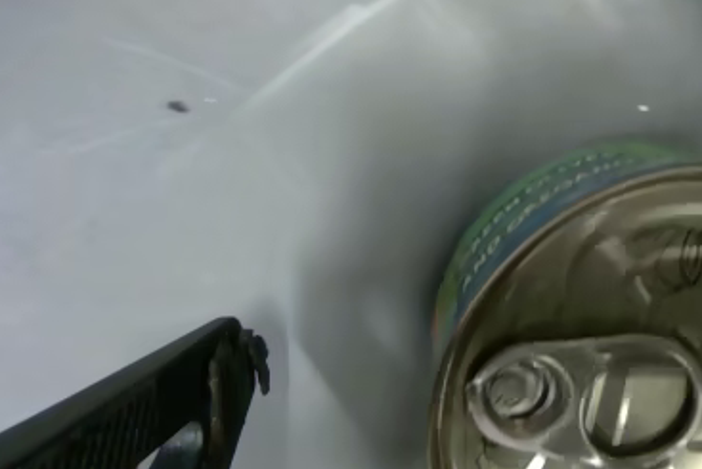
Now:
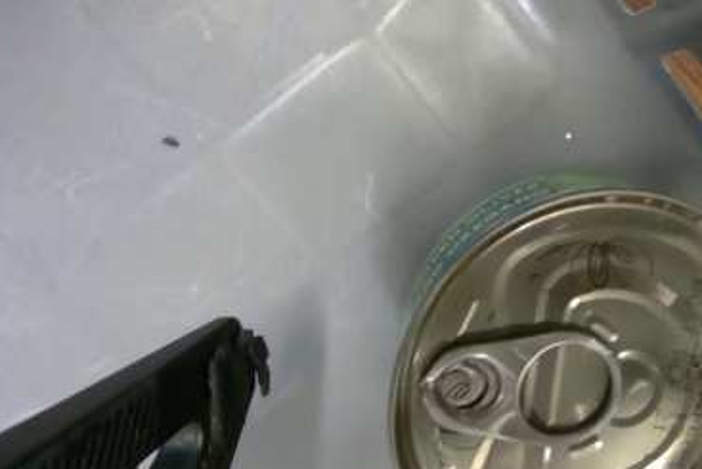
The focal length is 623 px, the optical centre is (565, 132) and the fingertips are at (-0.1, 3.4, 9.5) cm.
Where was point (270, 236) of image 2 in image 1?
[290, 215]
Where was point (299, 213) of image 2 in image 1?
[323, 189]
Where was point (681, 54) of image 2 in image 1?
out of view
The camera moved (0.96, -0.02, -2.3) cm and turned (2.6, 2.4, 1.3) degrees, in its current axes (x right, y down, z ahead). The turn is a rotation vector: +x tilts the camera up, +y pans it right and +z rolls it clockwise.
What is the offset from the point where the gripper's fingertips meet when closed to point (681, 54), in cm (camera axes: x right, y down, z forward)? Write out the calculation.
Match in image 1: out of view, so can't triangulate
Depth ~ 12.4 cm
Right of the camera = (x - centre x) * depth / focal length = (681 - 565) * 12.4 / 623 = 2.3 cm
Down from the camera = (y - centre y) * depth / focal length = (54 - 132) * 12.4 / 623 = -1.6 cm
Offset = (right, down, depth) - fingertips = (2.3, -1.6, 12.4) - (-0.1, 3.4, 9.5) = (2.4, -5.0, 2.9) cm
Between the fingers? no
